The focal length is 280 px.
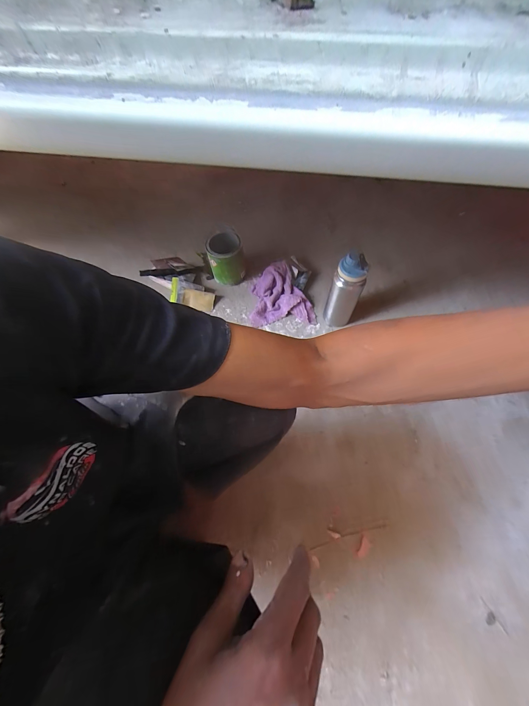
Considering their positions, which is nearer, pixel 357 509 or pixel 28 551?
pixel 28 551

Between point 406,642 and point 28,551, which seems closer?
point 28,551

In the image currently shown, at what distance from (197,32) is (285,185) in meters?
0.830

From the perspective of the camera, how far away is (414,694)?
0.482m

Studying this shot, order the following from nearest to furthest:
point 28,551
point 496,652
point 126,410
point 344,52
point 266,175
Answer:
point 344,52, point 28,551, point 126,410, point 496,652, point 266,175

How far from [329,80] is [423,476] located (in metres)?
0.709

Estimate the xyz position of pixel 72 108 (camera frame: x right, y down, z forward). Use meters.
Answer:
(-0.162, -0.207, 0.228)

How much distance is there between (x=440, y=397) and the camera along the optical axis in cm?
23.5

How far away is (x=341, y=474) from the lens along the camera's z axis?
24.98 inches

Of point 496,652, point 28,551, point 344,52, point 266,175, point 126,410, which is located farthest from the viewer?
point 266,175

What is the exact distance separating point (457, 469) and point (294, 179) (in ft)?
3.167

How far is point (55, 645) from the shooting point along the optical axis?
259 mm

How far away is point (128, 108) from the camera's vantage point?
0.218 metres

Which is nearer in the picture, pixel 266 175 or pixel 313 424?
pixel 313 424

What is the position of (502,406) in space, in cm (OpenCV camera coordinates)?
(57.8, 12.8, 67.1)

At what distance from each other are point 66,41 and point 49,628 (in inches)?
19.73

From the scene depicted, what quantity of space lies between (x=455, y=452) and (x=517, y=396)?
224mm

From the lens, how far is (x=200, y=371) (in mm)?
206

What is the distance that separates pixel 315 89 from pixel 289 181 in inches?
32.80

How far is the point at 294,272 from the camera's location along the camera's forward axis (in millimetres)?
858

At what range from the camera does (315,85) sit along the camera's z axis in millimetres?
199

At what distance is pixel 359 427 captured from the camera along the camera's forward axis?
26.33 inches

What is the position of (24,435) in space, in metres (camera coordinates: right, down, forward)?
(-0.165, 0.056, 0.192)
